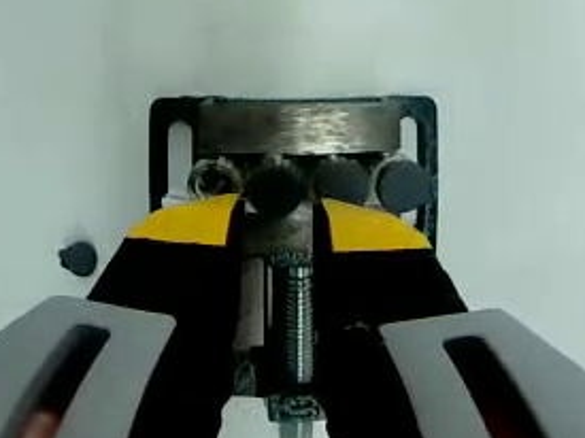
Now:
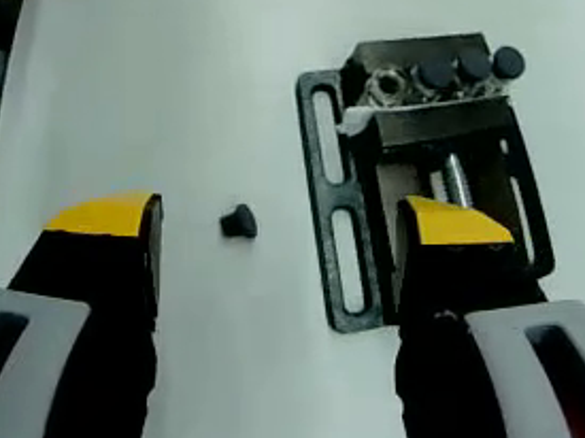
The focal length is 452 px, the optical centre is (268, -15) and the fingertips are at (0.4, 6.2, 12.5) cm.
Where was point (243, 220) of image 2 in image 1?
[74, 258]
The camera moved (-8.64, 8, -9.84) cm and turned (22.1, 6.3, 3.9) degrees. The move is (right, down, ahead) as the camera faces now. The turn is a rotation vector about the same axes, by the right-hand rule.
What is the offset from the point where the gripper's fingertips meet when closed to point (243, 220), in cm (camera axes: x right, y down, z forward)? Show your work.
Same point in image 1: (74, 258)
Lens distortion: too large to triangulate
Depth ≈ 20.1 cm
Right of the camera ≈ -1.2 cm
Down from the camera ≈ 11.6 cm
Offset = (right, down, depth) - fingertips = (-1.2, 11.6, 20.1) - (0.4, 6.2, 12.5) = (-1.6, 5.4, 7.6) cm
Between the fingers? no
